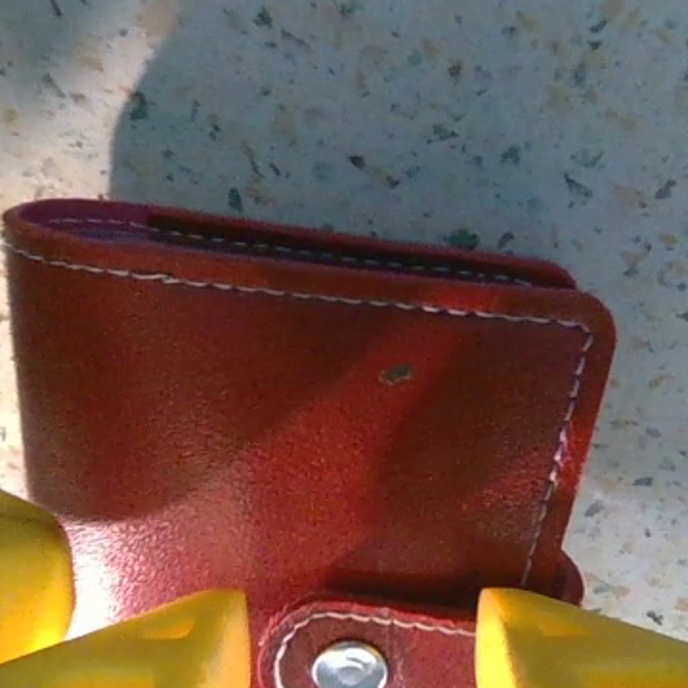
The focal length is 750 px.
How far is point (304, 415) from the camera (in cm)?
8.8
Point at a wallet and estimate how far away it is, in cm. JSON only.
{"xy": [337, 427], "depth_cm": 8.9}
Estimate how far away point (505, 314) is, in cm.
8.3
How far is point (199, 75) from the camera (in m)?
0.10
